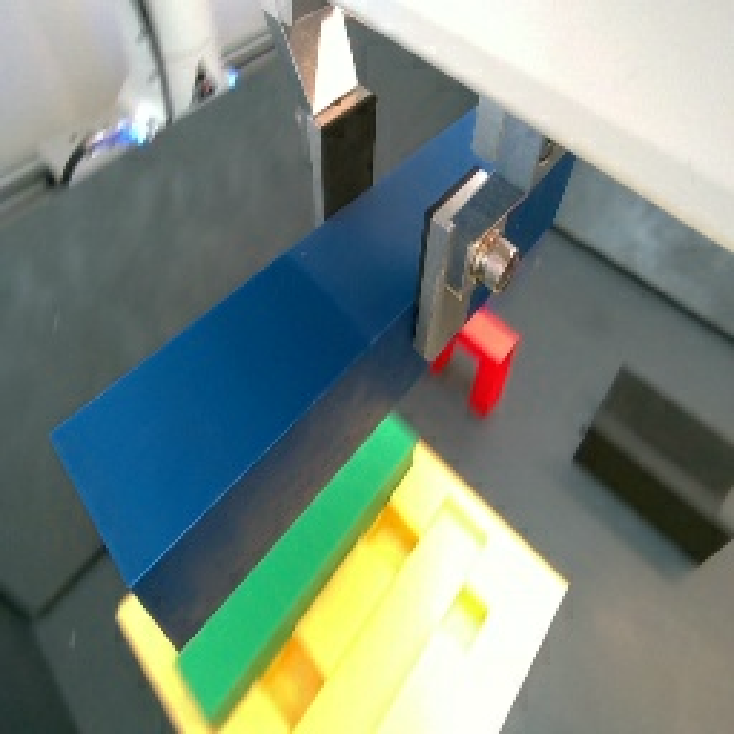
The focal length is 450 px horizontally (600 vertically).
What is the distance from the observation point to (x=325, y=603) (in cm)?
31.7

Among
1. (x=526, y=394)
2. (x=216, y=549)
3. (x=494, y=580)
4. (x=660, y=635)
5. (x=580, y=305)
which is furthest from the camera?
(x=580, y=305)

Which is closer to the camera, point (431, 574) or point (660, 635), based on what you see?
point (431, 574)

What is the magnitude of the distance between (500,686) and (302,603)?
13.7 cm

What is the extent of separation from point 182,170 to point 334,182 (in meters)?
0.321

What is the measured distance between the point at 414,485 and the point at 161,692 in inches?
8.16

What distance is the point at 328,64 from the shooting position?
14.0cm

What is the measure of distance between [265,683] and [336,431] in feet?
0.782

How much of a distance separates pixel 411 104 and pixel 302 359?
0.531 meters

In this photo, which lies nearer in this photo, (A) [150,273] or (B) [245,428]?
(B) [245,428]

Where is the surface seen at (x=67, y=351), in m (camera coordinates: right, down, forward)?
(-0.241, -0.012, 0.368)

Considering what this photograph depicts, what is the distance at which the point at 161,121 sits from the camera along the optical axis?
1.798 feet

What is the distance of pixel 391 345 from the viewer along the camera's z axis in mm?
145

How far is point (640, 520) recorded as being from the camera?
1.329 feet

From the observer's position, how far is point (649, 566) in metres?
0.385

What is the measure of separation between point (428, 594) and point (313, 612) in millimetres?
84

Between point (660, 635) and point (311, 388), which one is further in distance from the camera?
point (660, 635)

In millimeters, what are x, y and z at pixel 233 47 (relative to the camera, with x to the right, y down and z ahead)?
(-255, -497, 913)

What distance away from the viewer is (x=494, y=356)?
40.9 centimetres

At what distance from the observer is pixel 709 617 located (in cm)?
36.5

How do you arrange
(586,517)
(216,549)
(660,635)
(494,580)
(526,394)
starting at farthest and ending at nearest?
(526,394) > (586,517) > (660,635) > (494,580) > (216,549)

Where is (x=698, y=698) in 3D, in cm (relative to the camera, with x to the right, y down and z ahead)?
(25.7, 18.6, 33.8)

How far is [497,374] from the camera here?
1.374 feet
